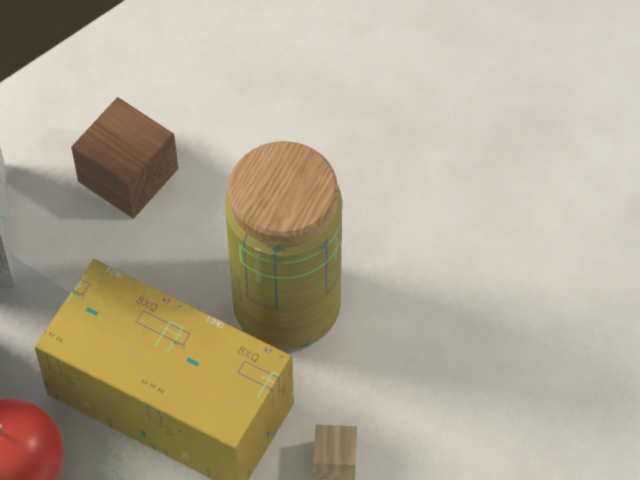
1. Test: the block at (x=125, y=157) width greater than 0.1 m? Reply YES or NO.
NO.
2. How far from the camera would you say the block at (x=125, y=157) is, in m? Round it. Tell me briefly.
It's 1.4 m away.
